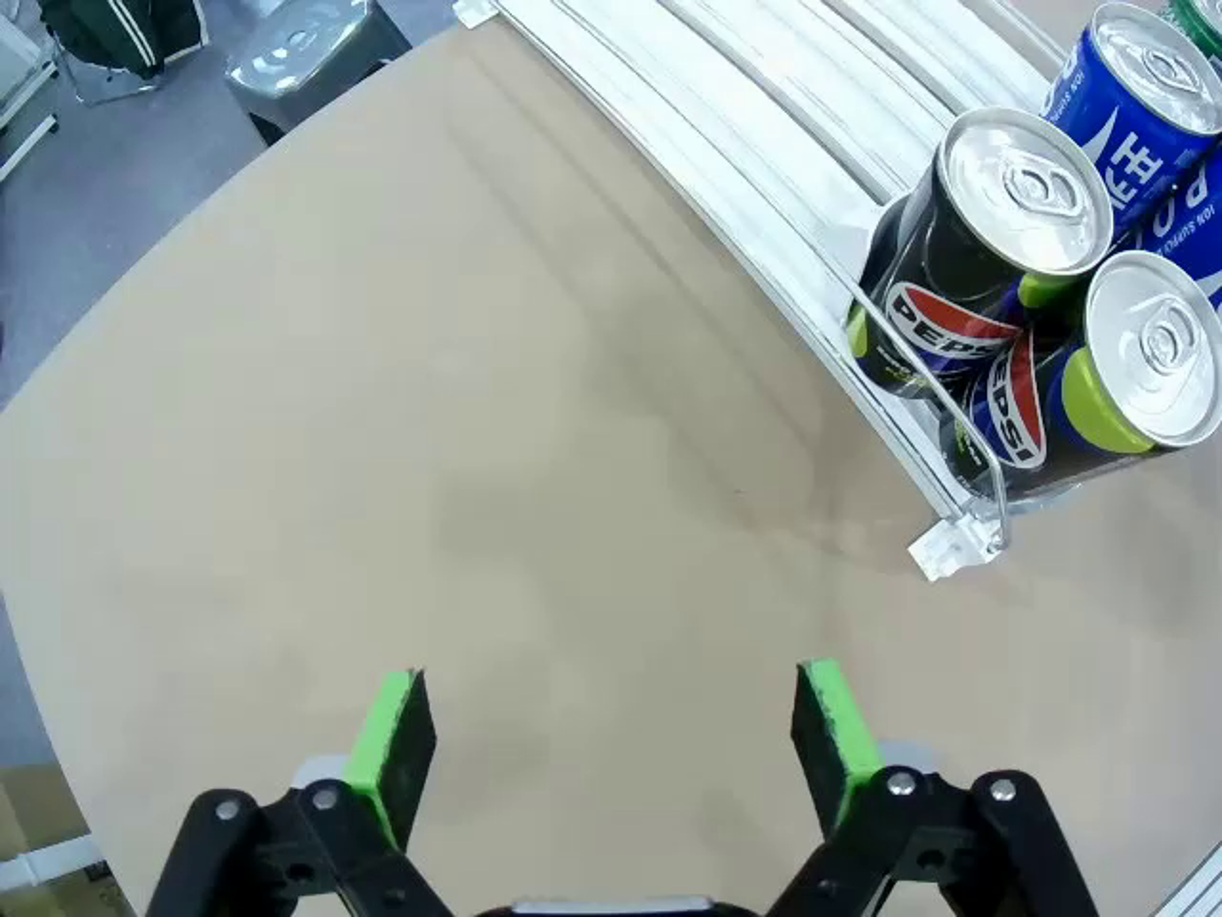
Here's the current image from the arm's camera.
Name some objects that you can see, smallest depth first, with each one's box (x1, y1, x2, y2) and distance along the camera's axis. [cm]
- green can: [939, 250, 1222, 499], 13.3 cm
- white can rack: [454, 0, 1062, 579], 28.5 cm
- gray plastic stool: [225, 0, 411, 143], 93.4 cm

